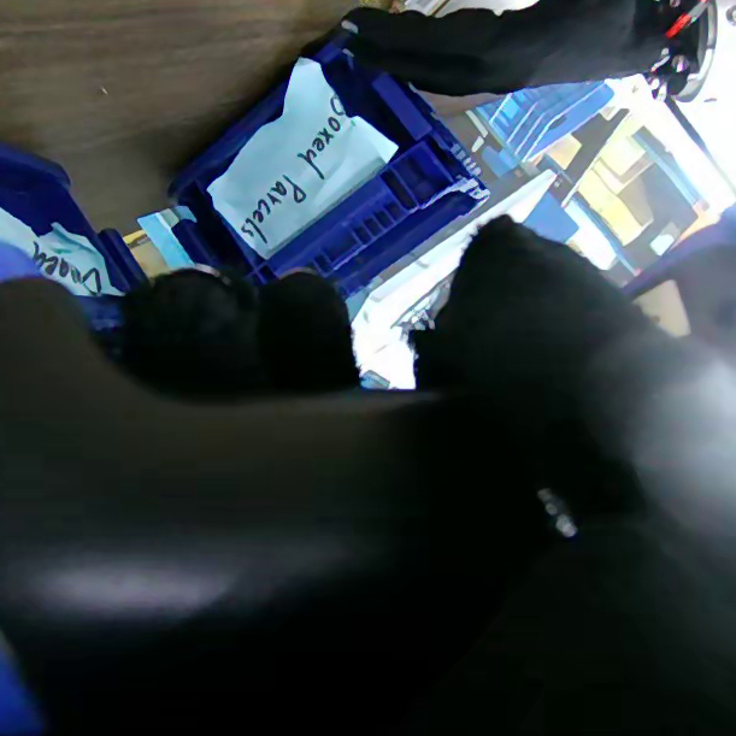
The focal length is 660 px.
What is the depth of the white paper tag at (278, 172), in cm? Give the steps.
Physical size ≈ 12.7 cm
Endpoints: (226, 222), (345, 109)
Size in pixels = √((345 - 226)² + (222 - 109)²) = 164 px
Depth = focal length × physical size / size in pixels = 660 × 12.7 / 164 = 51.1 cm
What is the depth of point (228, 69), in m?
0.442
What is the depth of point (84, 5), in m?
0.309
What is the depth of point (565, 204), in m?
1.043
